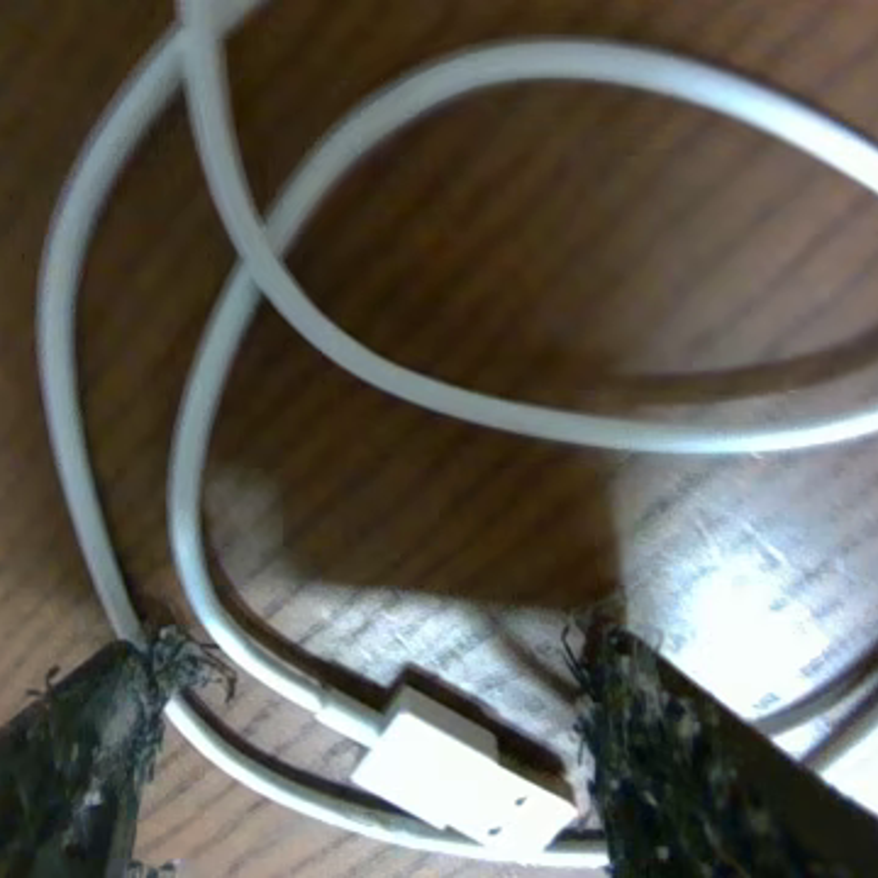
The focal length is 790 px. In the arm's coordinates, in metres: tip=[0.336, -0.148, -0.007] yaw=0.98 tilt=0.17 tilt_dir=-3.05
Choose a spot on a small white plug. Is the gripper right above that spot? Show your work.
Small white plug: at (435, 769)
Where the gripper would land: (357, 699)
Gap right in the image ≈ 0.010 m
Gap up in the image ≈ -0.009 m
Image right, in the arm's axes = (cos(yaw), sin(yaw)) = (cos(0.98), sin(0.98)) = (0.557, 0.830)
Image up, in the arm's axes = (-sin(yaw), cos(yaw)) = (-0.830, 0.557)
Move = gap right · image right + gap up · image up = 0.010 · (0.557, 0.830) + (-0.009) · (-0.830, 0.557) = (0.013, 0.003) m
Target = tip + move = (0.336, -0.148) + (0.013, 0.003) = (0.349, -0.145) m
Length of the move = √(0.013² + 0.003²) = 0.013 m
Lined up (within 0.02 m)? 0.013 < 0.02, so yes
